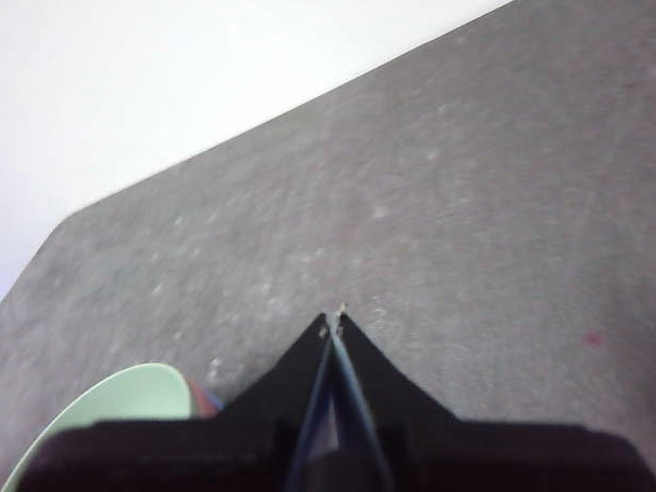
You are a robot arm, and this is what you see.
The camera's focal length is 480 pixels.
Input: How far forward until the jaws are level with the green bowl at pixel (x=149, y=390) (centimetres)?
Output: 18.2
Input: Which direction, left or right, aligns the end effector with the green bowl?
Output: left
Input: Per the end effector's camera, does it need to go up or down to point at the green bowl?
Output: down
